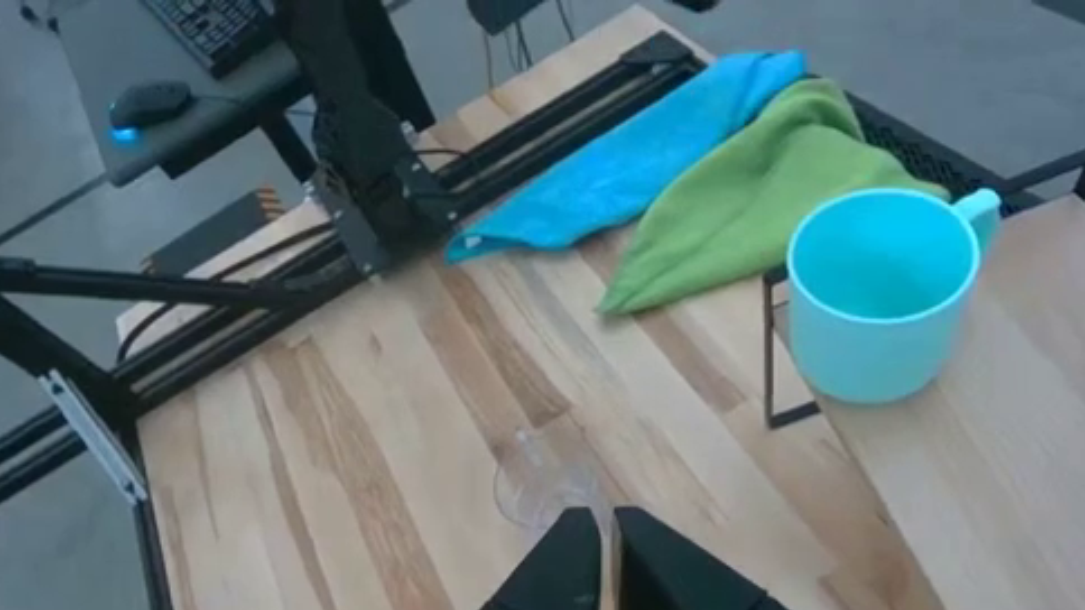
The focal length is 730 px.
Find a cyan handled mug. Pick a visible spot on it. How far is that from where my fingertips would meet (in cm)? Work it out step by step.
Where the fingertips would meet: at (602, 533), depth: about 10.9 cm
Cyan handled mug: at (891, 245), depth: about 39.2 cm
Forward = object depth - fingertip depth = 39.2 - 10.9 = 28.3 cm
Right of the fingertips: about 18.4 cm
Down from the fingertips: about -10.7 cm
Distance = sqrt(forward^2 + right^2 + down^2) = sqrt(28.3^2 + 18.4^2 + (-10.7)^2) = 35.4 cm
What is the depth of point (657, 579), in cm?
7.9
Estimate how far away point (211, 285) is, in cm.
75.3
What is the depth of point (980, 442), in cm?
38.5
